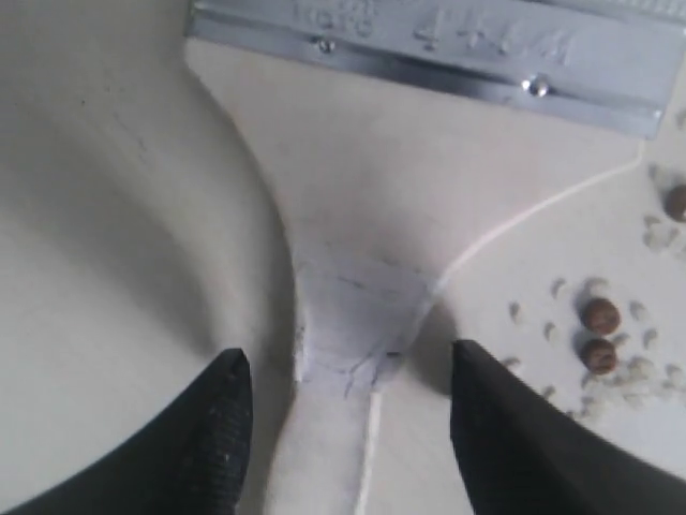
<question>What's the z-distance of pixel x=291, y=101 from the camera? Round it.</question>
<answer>11 cm</answer>
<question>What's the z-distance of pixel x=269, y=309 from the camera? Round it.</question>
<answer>13 cm</answer>
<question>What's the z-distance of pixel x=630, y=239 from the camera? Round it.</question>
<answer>11 cm</answer>
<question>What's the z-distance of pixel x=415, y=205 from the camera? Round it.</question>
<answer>11 cm</answer>
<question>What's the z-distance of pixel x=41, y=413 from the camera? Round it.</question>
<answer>14 cm</answer>
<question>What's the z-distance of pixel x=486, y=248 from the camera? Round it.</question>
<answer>12 cm</answer>
